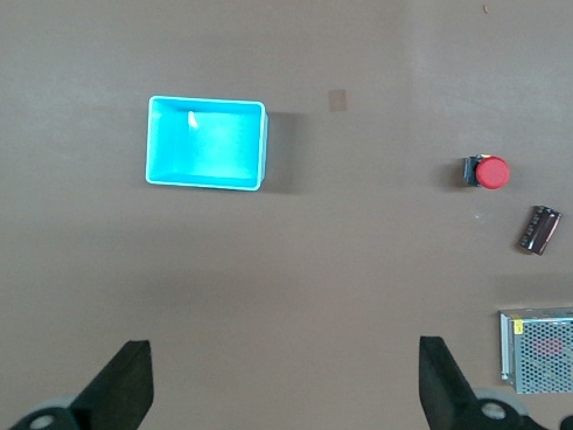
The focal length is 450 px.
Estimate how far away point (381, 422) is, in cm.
62.8
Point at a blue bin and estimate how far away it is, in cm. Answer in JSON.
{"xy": [204, 143], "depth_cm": 62.2}
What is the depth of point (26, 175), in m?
0.636
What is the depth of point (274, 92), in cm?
61.5
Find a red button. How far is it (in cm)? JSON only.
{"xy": [493, 170], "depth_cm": 53.3}
